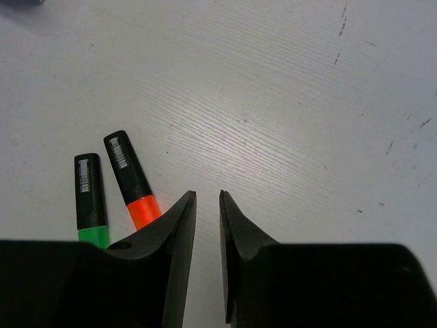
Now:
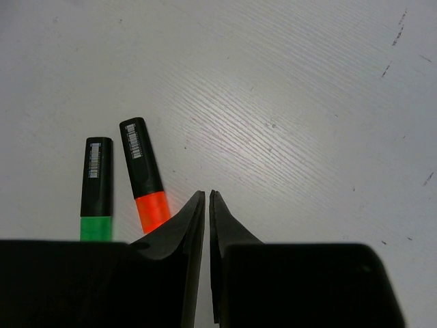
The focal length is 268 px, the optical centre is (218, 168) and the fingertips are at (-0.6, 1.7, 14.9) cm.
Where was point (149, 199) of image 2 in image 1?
[140, 204]
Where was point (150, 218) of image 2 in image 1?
[143, 221]
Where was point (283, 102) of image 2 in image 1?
[250, 98]
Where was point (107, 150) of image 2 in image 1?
[95, 165]
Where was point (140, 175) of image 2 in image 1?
[128, 183]
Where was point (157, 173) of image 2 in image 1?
[144, 179]
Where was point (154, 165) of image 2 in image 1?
[141, 172]
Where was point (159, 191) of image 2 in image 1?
[148, 195]
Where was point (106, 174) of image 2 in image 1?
[97, 186]
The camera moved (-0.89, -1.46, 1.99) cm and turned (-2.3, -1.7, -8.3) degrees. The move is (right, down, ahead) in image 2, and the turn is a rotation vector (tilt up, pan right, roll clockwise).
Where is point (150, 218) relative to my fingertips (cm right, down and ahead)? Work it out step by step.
Same point in image 1: (143, 221)
Lens distortion: small
Corrected for the turn = (143, 221) rotated by (2.3, 1.7, 8.3) degrees = (146, 199)
Disparity in y = 199 - 218 = -19 px
Pixels from centre = 199 - 168 = 31 px
Depth = (focal length × move down - pixels from centre × move ahead) / disparity = (268 × (-1.46) - 31 × 1.99) / (-19) = (-391.28 - 61.69) / (-19) = -452.97 / (-19) = 23.8 cm
Right of the camera = (x - centre x) × depth / focal length = (150 - 218) × 23.8 / 268 = -6.0 cm
Down from the camera = (y - centre y) × depth / focal length = (218 - 168) × 23.8 / 268 = 4.4 cm
Offset = (right, down, depth) - fingertips = (-6.0, 4.4, 23.8) - (-0.6, 1.7, 14.9) = (-5.4, 2.7, 8.9) cm
Between the fingers? no
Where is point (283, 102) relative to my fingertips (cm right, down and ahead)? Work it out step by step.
Same point in image 1: (250, 98)
Lens distortion: small
Corrected for the turn = (250, 98) rotated by (2.3, 1.7, 8.3) degrees = (269, 92)
Disparity in x = 269 - 283 = -14 px
Pixels from centre = 269 - 218 = 51 px
Depth = (focal length × move right - pixels from centre × move ahead) / disparity = (268 × (-0.89) - 51 × 1.99) / (-14) = (-238.52 - 101.49) / (-14) = -340.01 / (-14) = 24.3 cm
Right of the camera = (x - centre x) × depth / focal length = (283 - 218) × 24.3 / 268 = 5.9 cm
Down from the camera = (y - centre y) × depth / focal length = (102 - 168) × 24.3 / 268 = -6.0 cm
Offset = (right, down, depth) - fingertips = (5.9, -6.0, 24.3) - (-0.6, 1.7, 14.9) = (6.5, -7.7, 9.4) cm
Between the fingers? no
